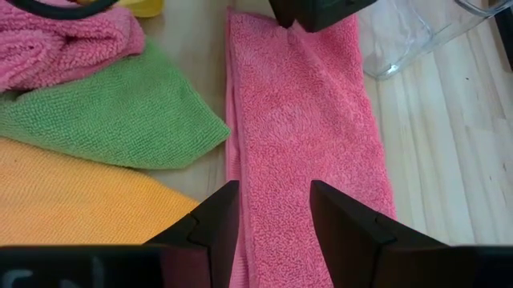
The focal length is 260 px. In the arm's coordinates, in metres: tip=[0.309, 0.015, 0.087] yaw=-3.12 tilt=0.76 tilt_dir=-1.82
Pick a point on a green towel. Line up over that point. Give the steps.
Green towel: pixel (121, 113)
Spot straight below the gripper: (237, 214)
Offset right in the picture ≈ -0.085 m
Offset up in the picture ≈ 0.062 m
Picture right, in the arm's axes = (cos(yaw), sin(yaw)) = (cos(-3.12), sin(-3.12)) = (-1.000, -0.022)
Picture up, in the arm's axes = (-sin(yaw), cos(yaw)) = (0.022, -1.000)
Move = offset right × picture right + offset up × picture up = -0.085 × (-1.000, -0.022) + 0.062 × (0.022, -1.000) = (0.086, -0.060) m
Target = tip + move = (0.309, 0.015) + (0.086, -0.060) = (0.395, -0.045) m
Length of the move = √(0.086² + (-0.060)²) = 0.105 m
Lined up before the move (within 0.02 m)? 0.105 ≥ 0.02, so no
